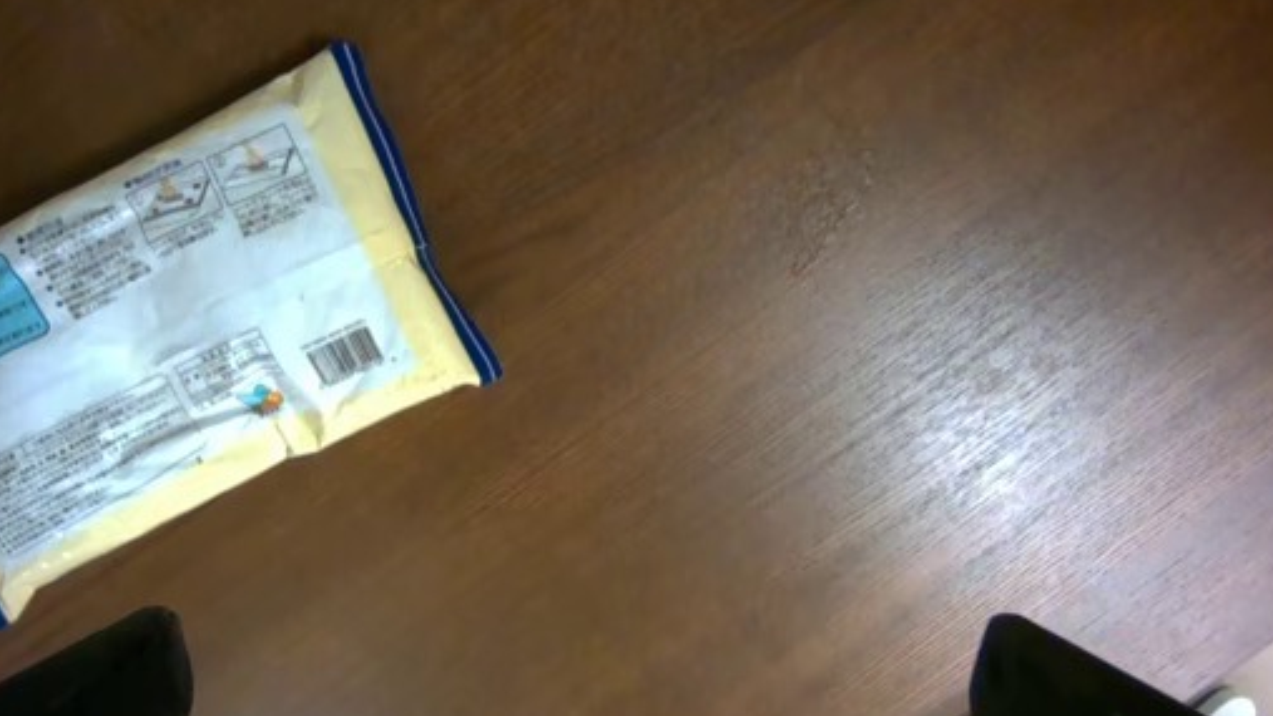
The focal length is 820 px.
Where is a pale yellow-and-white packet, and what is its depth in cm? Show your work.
Pixel: (134, 335)
Opposite edges: (66, 193), (215, 494)
Span in the image = sqrt((215 - 66)^2 + (494 - 193)^2) = 336 px
True span ≈ 12.4 cm
Depth = focal length * true span / span in the image = 820 * 12.4 / 336 = 30.3 cm
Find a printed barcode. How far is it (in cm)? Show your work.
Pixel: (345, 355)
Opposite edges: (315, 368), (373, 339)
Span in the image = sqrt((373 - 315)^2 + (368 - 339)^2) = 65 px
True span ≈ 2.5 cm
Depth = focal length * true span / span in the image = 820 * 2.5 / 65 = 31.5 cm
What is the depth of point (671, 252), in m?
0.338
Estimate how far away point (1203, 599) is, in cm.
39.4
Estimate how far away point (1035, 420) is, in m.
0.367
